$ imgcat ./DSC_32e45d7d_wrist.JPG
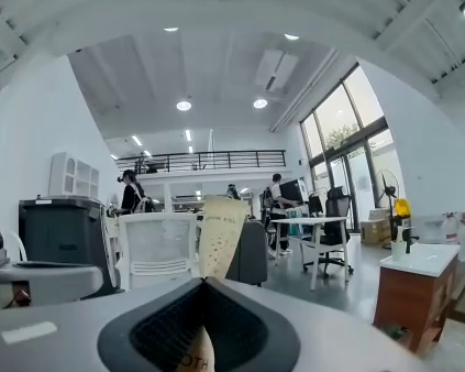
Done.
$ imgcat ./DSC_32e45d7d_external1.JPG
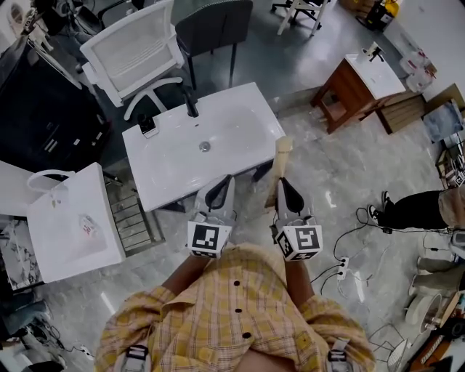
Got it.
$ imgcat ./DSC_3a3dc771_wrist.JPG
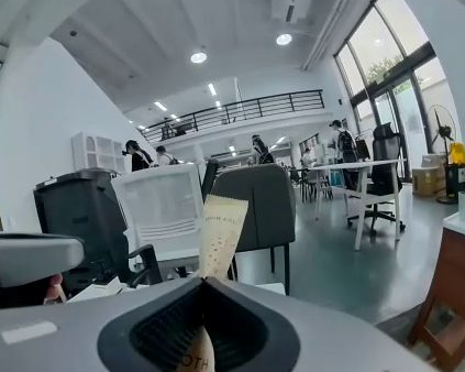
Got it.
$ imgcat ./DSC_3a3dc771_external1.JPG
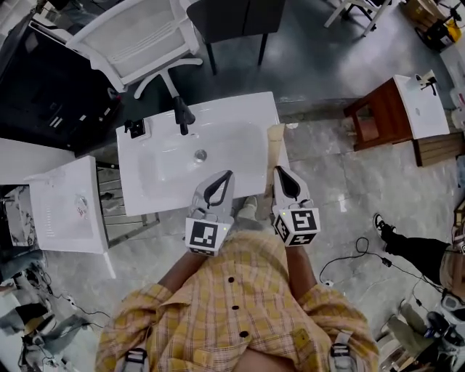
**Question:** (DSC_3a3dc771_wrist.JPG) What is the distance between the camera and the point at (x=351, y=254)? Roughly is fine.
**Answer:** 125 cm

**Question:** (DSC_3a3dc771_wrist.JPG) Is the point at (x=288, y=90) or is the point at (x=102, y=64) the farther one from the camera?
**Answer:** the point at (x=288, y=90)

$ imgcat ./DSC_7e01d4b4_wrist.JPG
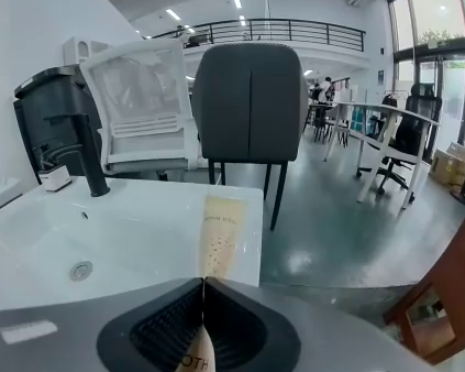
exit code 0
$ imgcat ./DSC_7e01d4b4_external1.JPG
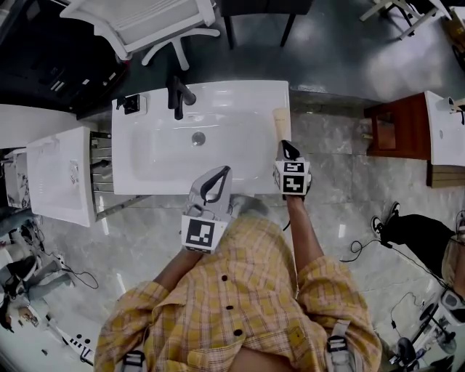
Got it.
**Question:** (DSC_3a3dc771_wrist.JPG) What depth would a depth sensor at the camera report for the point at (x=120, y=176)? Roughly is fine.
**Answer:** 67 cm

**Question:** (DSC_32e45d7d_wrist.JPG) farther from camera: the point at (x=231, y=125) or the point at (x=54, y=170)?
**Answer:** the point at (x=231, y=125)

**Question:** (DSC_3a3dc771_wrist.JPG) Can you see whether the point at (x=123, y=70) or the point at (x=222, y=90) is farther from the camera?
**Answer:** the point at (x=222, y=90)

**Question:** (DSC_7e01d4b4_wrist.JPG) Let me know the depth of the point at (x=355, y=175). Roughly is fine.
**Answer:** 169 cm

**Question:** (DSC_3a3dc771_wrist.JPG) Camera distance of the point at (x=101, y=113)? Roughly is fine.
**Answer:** 244 cm

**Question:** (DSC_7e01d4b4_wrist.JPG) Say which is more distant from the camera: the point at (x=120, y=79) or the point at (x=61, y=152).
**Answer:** the point at (x=120, y=79)

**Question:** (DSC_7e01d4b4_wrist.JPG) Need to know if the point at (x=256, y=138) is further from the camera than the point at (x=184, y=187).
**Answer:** yes

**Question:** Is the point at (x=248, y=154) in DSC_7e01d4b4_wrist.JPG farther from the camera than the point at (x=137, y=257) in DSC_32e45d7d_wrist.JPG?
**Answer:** no

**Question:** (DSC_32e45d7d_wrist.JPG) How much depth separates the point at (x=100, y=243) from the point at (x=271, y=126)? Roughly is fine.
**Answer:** 586 cm

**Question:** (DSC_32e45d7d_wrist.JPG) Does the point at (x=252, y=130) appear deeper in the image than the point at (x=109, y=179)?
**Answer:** yes

